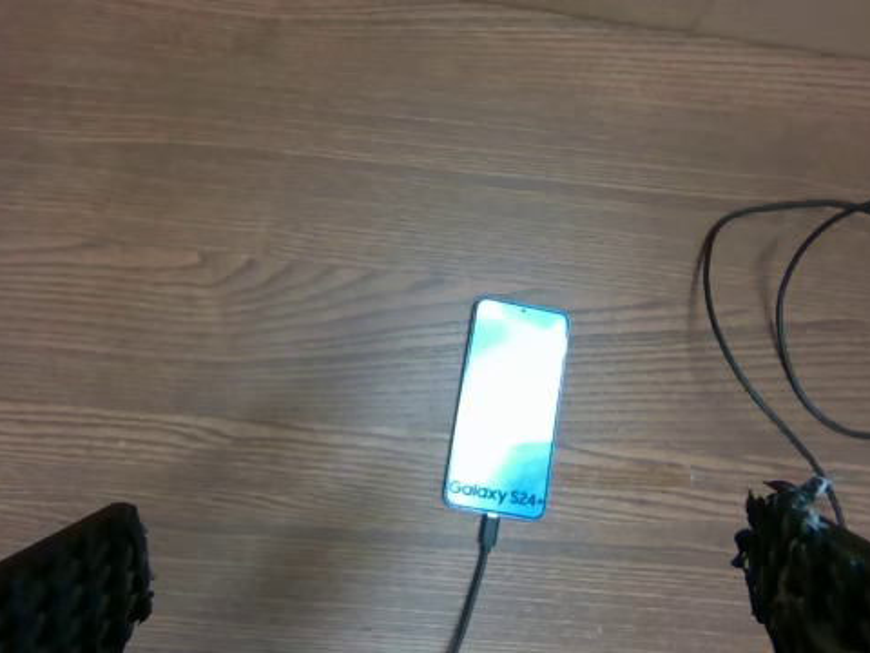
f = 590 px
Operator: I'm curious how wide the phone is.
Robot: roughly 7.6 cm
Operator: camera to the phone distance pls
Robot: Approximately 45.3 cm.
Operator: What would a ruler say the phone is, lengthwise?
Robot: Somewhere around 15.6 cm.
